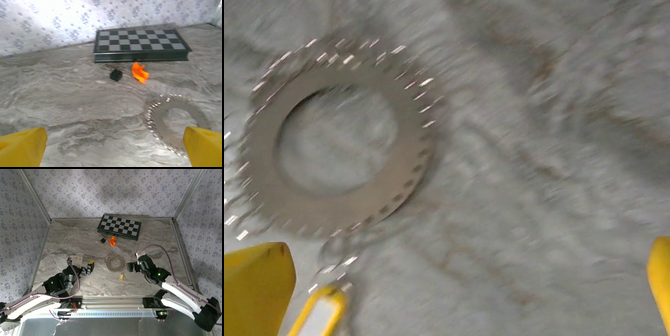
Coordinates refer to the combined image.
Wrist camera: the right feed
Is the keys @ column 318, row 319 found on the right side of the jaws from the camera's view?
no
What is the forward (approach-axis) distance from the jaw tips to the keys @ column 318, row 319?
I'd say 7.0 centimeters.
